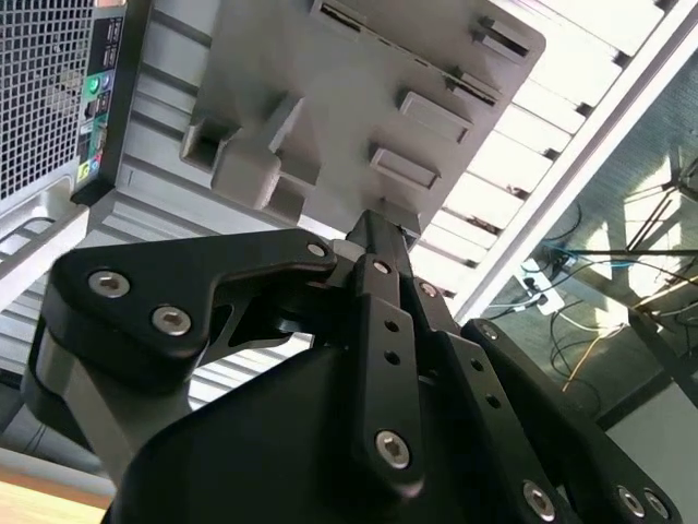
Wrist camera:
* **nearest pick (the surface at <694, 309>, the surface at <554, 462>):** surface at <554, 462>
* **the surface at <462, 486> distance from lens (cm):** 7.3
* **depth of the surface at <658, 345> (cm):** 125.0
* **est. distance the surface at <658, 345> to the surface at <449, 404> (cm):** 147.8
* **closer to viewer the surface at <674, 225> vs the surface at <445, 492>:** surface at <445, 492>
